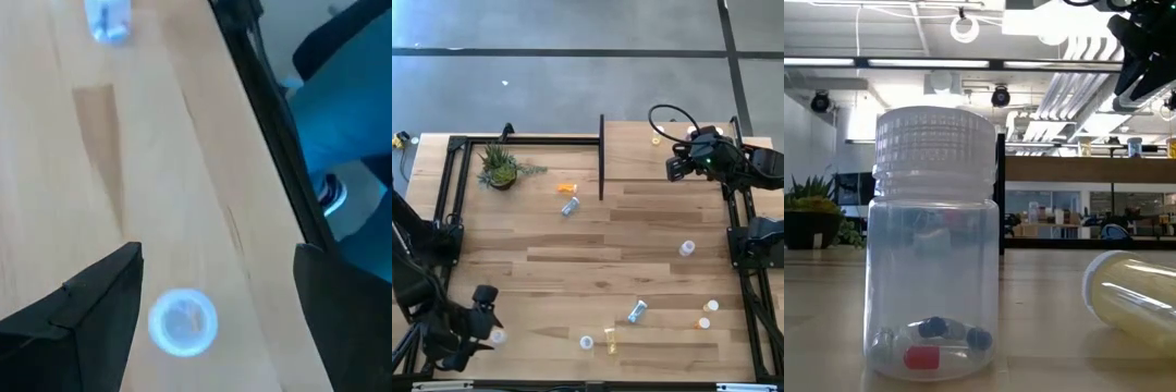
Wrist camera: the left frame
width of the small upright white-capped bottle at column 183, row 322 in scene:
4.3 centimeters
range to the small upright white-capped bottle at column 183, row 322:
22.2 centimeters
